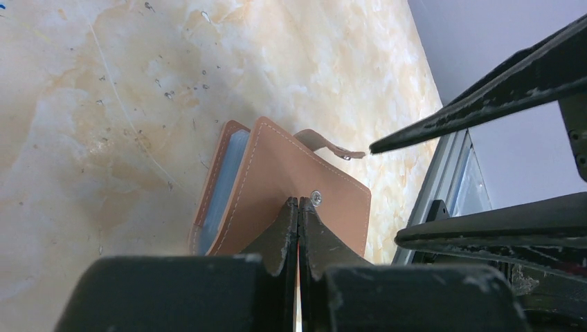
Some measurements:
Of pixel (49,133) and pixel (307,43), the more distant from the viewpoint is pixel (307,43).
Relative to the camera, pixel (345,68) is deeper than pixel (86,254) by 14.6 cm.
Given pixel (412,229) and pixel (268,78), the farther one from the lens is pixel (268,78).
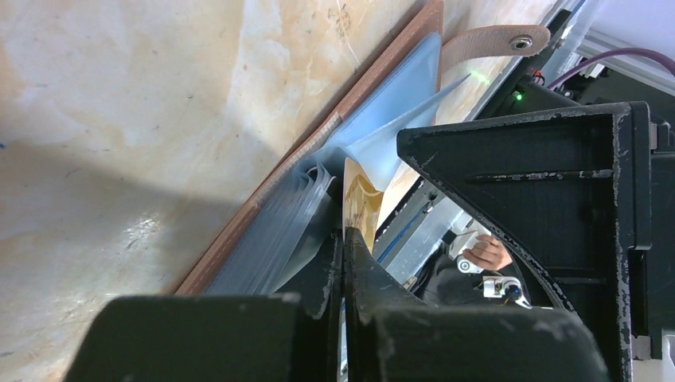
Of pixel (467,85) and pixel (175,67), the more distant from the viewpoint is pixel (467,85).
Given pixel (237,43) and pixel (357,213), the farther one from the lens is pixel (357,213).
